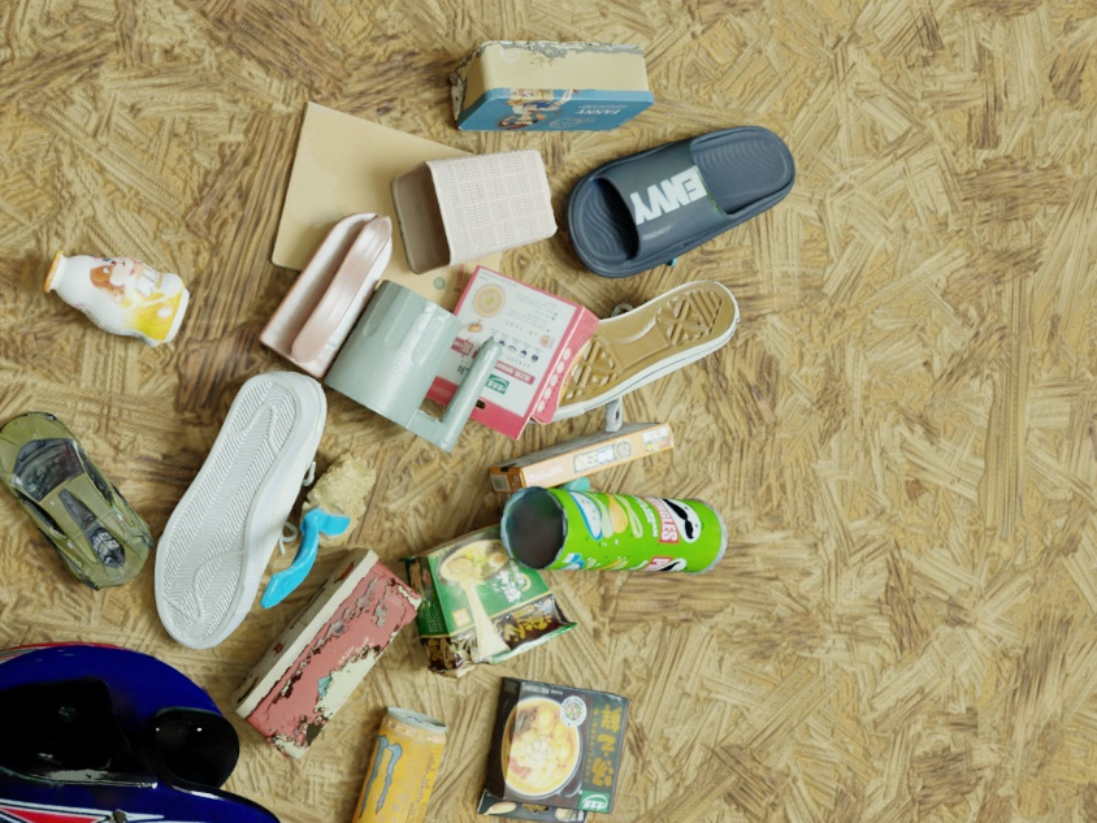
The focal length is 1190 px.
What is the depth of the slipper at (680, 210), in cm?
111.5
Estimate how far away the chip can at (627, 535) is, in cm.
104.3
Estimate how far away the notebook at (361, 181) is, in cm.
106.3
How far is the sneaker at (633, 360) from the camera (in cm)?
108.2
